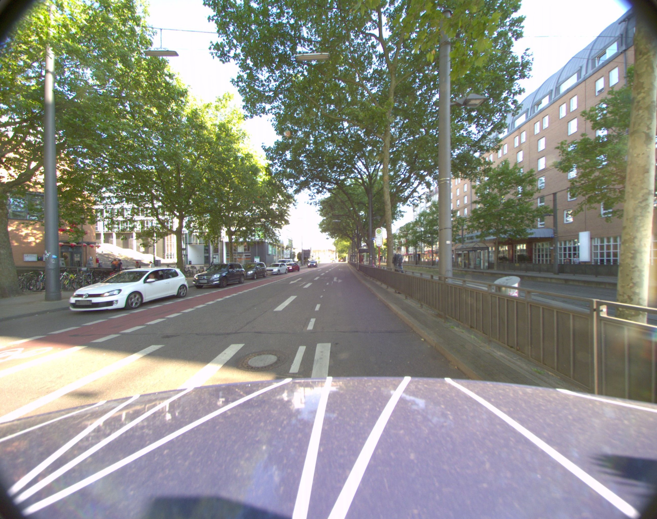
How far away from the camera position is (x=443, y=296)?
4.87m

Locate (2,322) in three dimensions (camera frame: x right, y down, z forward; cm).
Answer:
(-966, 178, 681)

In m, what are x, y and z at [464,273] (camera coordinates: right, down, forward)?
(14.48, 1.23, 24.71)

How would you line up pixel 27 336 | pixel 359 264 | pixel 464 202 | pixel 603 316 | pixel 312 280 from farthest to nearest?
pixel 464 202 → pixel 359 264 → pixel 312 280 → pixel 603 316 → pixel 27 336

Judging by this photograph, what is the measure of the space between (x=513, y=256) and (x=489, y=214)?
773 inches

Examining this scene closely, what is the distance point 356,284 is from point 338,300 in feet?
19.2

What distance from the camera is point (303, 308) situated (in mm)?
8076

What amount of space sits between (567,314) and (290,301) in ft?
27.3

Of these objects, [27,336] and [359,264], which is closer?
[27,336]

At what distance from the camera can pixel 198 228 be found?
31.5 metres

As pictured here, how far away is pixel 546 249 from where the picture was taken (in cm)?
3479

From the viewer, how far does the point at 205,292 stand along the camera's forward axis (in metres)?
13.3

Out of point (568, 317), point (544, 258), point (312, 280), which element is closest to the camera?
point (568, 317)

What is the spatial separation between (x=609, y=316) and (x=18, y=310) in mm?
19236

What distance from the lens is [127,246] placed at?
62.0m

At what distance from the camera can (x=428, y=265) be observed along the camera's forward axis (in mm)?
43907

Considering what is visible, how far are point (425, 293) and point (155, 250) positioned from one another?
195 ft

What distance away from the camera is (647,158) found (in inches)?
81.6

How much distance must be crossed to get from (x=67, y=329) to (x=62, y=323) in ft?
3.60

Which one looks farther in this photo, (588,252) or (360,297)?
(588,252)

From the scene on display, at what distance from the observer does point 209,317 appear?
7.28 meters

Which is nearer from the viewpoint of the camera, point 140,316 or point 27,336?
point 27,336

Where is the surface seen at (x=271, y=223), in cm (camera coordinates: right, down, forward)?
(-794, -520, 3134)
